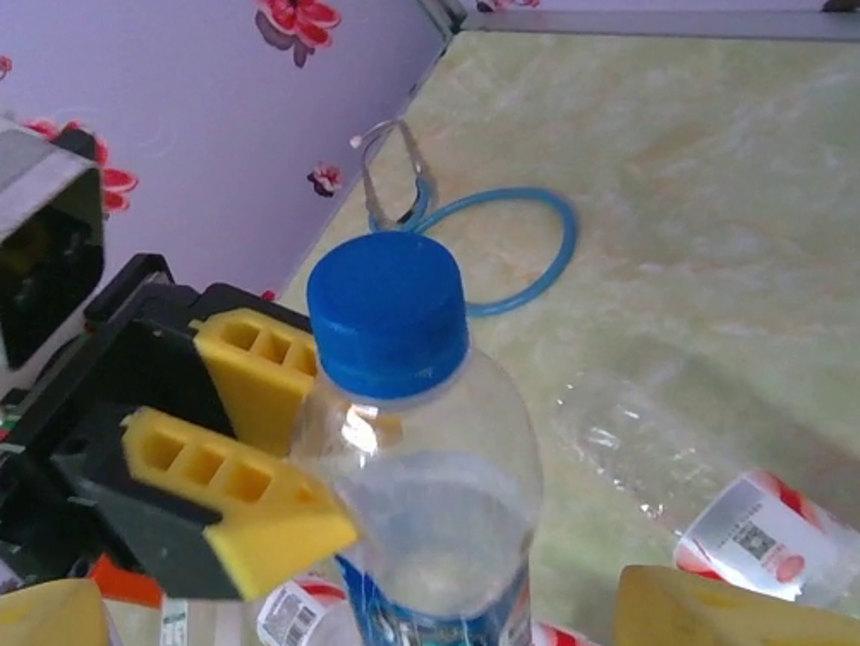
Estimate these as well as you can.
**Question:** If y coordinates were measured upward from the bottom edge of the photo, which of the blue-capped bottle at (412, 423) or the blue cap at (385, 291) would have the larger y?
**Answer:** the blue cap

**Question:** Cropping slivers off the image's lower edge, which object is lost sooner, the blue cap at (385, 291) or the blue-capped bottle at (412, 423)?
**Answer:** the blue-capped bottle

